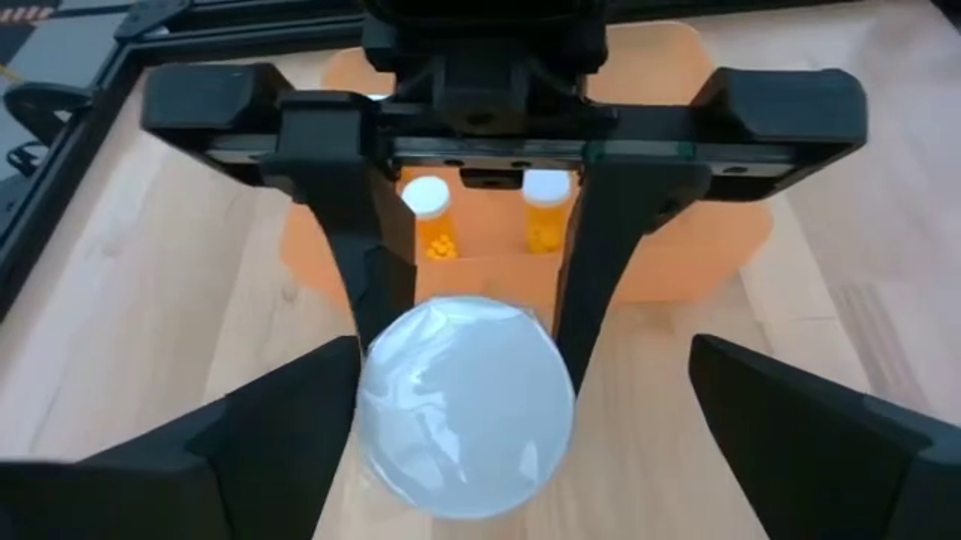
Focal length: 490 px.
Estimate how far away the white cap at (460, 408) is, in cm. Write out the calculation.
Physical size ~ 4.4 cm
Endpoints: (358, 408), (574, 408)
Apparent size = 574 - 358 = 216 px
Distance from the camera = focal length * physical size / apparent size = 490 * 4.4 / 216 = 10.0 cm
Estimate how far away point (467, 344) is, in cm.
10.1
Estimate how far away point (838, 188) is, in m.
0.321
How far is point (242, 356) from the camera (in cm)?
29.7
